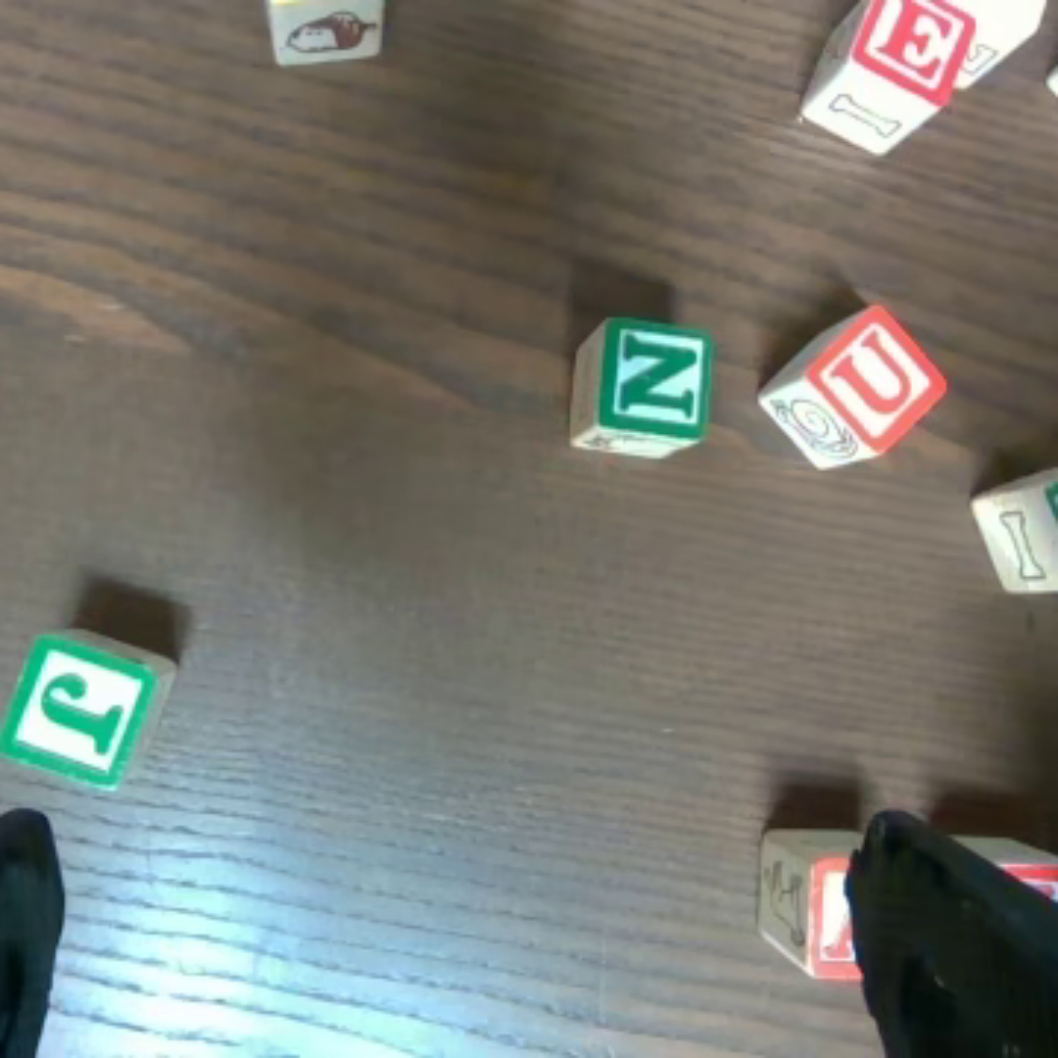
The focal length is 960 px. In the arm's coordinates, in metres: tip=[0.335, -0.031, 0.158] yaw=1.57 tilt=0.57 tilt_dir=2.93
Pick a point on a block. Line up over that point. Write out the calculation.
Block: pixel (92, 689)
Where the gripper would land: (362, 713)
Offset right in the image ~ -0.065 m
Offset up in the image ~ 0.009 m
Image right, in the arm's axes = (cos(yaw), sin(yaw)) = (cos(1.57), sin(1.57)) = (0.001, 1.000)
Image up, in the arm's axes = (-sin(yaw), cos(yaw)) = (-1.000, 0.001)
Move = offset right * image right + offset up * image up = -0.065 * (0.001, 1.000) + 0.009 * (-1.000, 0.001) = (-0.009, -0.065) m
New position = tip + move = (0.335, -0.031) + (-0.009, -0.065) = (0.326, -0.096) m
Distance to move = sqrt((-0.009)**2 + (-0.065)**2) = 0.066 m
Lined up already (within 0.02 m)? 0.066 >= 0.02, so no
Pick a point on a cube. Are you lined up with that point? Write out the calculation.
Cube: pixel (648, 362)
Where the gripper would land: (362, 713)
Offset right in the image ~ 0.069 m
Offset up in the image ~ 0.091 m
Image right, in the arm's axes = (cos(yaw), sin(yaw)) = (cos(1.57), sin(1.57)) = (0.001, 1.000)
Image up, in the arm's axes = (-sin(yaw), cos(yaw)) = (-1.000, 0.001)
Move = offset right * image right + offset up * image up = 0.069 * (0.001, 1.000) + 0.091 * (-1.000, 0.001) = (-0.091, 0.069) m
New position = tip + move = (0.335, -0.031) + (-0.091, 0.069) = (0.244, 0.038) m
Distance to move = sqrt((-0.091)**2 + 0.069**2) = 0.114 m
Lined up (within 0.02 m)? 0.114 >= 0.02, so no
